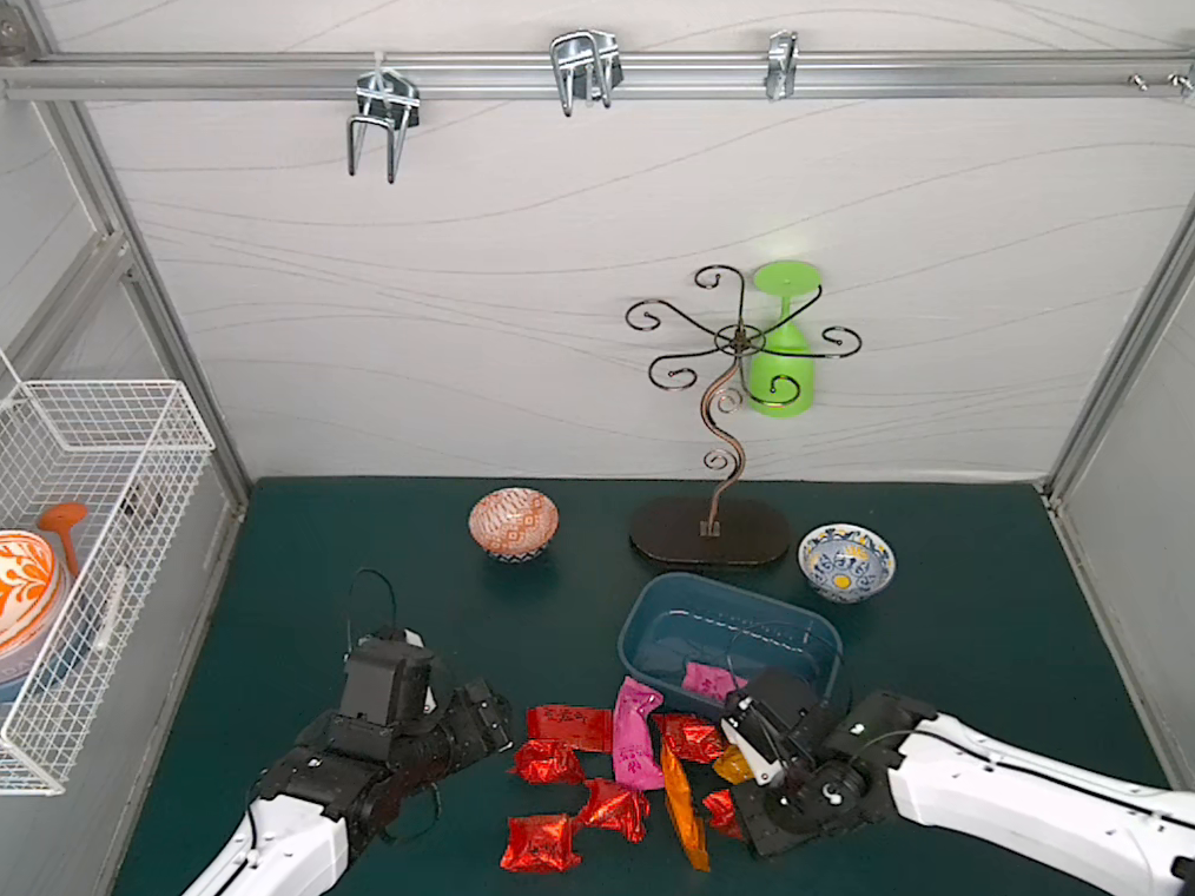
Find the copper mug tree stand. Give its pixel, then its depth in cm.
(708, 531), 117.1 cm
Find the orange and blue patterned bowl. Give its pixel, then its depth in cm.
(513, 522), 117.7 cm
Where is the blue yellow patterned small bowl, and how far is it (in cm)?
(853, 562), 113.5 cm
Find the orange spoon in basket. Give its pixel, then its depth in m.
(66, 515), 0.760 m
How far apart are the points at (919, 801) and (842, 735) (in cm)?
7.1
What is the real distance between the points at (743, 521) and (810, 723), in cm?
54.0
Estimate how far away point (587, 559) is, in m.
1.16
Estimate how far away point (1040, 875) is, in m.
0.53
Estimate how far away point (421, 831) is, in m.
0.70
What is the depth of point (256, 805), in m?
0.57
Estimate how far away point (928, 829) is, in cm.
58.5
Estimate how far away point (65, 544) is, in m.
0.74
